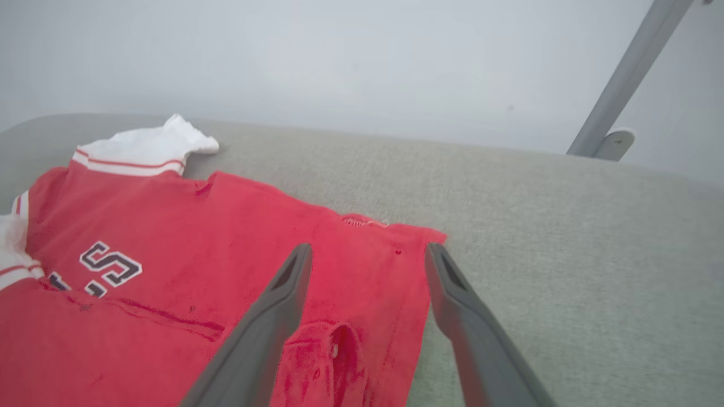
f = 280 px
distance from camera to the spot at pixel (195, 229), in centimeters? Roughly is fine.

Approx. 24 centimeters.

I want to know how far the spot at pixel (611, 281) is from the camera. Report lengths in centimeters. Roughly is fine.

Approx. 19 centimeters.

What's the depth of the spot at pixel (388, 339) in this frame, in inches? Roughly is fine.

Approx. 7 inches.

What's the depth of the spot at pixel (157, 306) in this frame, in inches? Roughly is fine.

Approx. 8 inches.

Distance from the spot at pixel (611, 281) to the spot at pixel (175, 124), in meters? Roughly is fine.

Approx. 0.49 meters.

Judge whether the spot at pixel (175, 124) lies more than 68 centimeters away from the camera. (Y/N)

N.

